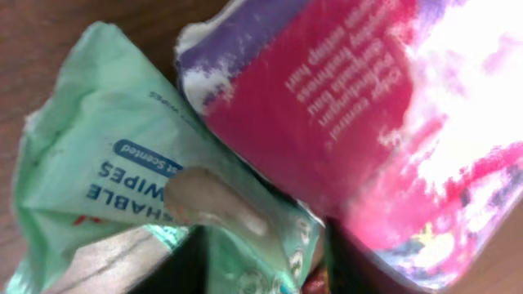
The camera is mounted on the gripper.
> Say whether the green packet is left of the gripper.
yes
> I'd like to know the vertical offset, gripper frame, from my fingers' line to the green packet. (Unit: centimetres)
4.2 cm up
